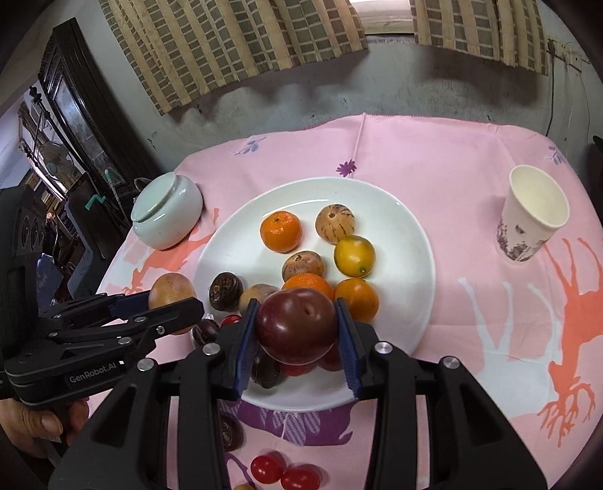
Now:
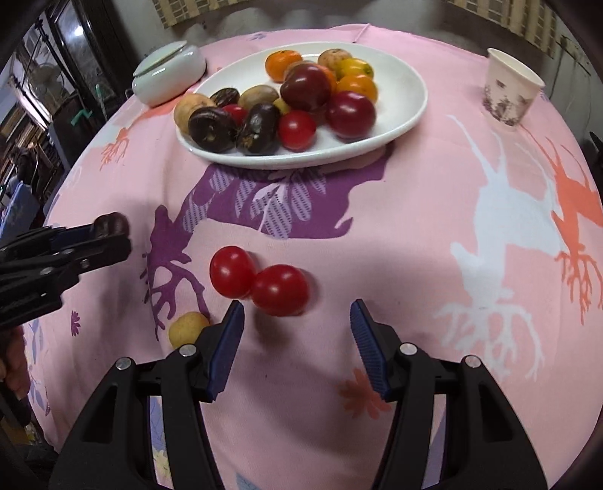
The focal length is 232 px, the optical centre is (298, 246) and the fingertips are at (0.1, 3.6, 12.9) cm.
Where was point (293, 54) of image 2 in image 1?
[287, 221]
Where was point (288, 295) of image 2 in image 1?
[305, 488]
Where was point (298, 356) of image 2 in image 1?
out of view
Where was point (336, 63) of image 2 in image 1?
[335, 237]
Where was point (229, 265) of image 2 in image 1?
[264, 468]
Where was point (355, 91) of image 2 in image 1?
[354, 314]
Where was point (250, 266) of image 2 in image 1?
[278, 467]
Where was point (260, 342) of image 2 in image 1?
out of view
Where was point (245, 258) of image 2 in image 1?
[274, 463]
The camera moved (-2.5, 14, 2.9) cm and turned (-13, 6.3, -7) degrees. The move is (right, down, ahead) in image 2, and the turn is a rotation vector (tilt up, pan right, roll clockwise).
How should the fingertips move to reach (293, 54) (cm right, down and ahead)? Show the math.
Match in image 1: (287, 221)
Lens distortion: too large to triangulate
Depth by eye ≈ 20.1 cm
Right of the camera ≈ -0.7 cm
Down from the camera ≈ -22.4 cm
Offset = (right, down, depth) − fingertips = (-0.7, -22.4, 20.1) − (0.1, 3.6, 12.9) = (-0.8, -26.0, 7.2) cm
Would the fingertips close on that exact spot? no
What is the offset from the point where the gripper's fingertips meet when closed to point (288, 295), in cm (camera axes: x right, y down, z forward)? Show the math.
Match in image 1: (305, 488)
Lens distortion: too large to triangulate
Depth by eye ≈ 11.9 cm
Right of the camera = (x − centre x) × depth ÷ focal length = (288 − 298) × 11.9 ÷ 232 = -0.5 cm
Down from the camera = (y − centre y) × depth ÷ focal length = (295 − 246) × 11.9 ÷ 232 = 2.5 cm
Offset = (right, down, depth) − fingertips = (-0.5, 2.5, 11.9) − (0.1, 3.6, 12.9) = (-0.6, -1.1, -1.0) cm
Would the fingertips close on that exact spot? maybe
